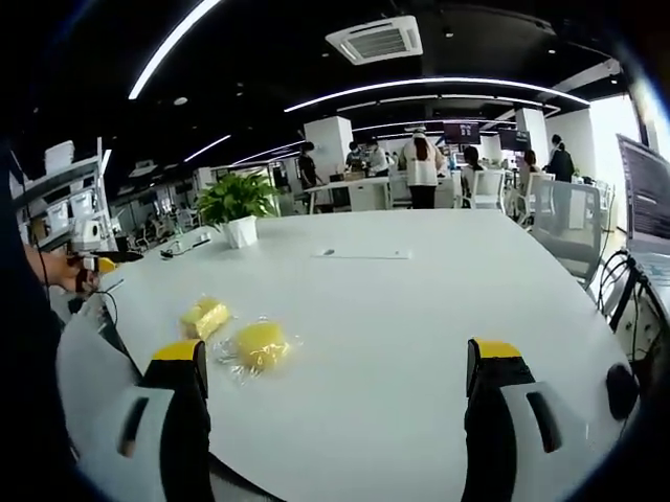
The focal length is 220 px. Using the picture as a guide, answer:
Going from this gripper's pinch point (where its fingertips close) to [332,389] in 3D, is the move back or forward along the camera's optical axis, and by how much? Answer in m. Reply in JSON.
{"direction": "forward", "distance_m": 0.110}

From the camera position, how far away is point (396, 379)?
23.6 centimetres

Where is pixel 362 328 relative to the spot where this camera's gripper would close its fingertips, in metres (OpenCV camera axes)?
(0.032, 0.078, 0.215)

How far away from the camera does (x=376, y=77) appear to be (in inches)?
118.69

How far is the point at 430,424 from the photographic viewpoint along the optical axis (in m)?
0.162

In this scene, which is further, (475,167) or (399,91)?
(399,91)

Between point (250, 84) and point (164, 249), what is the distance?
2.907m

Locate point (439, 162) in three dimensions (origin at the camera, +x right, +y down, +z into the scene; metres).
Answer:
(1.288, -1.067, 2.408)

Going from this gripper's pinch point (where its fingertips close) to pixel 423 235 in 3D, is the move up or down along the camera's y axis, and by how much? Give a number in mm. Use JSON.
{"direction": "up", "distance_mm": 95}

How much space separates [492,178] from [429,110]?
14.299ft

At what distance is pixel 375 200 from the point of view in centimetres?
319.1

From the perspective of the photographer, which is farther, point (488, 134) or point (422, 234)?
point (488, 134)

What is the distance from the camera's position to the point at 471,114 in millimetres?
4527

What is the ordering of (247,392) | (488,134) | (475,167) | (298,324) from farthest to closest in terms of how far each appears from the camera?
(488,134) → (475,167) → (298,324) → (247,392)

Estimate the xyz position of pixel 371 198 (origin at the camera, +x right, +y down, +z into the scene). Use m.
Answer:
(0.512, -0.730, 3.176)

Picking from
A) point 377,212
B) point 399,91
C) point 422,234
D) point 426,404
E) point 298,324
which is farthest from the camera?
point 399,91

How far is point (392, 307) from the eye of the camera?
382 millimetres

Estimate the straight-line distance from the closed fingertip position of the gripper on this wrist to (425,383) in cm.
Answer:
17.4

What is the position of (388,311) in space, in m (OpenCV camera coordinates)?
(0.093, 0.113, 0.374)

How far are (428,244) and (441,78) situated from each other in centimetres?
386.6

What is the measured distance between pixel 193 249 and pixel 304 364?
1102mm

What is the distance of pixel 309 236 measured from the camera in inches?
35.37

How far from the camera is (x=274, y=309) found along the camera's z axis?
43.4 cm

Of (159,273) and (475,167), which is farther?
(475,167)

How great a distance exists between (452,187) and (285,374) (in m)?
3.067

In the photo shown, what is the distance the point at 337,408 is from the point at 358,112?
6.053 metres

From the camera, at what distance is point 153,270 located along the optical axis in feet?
2.720
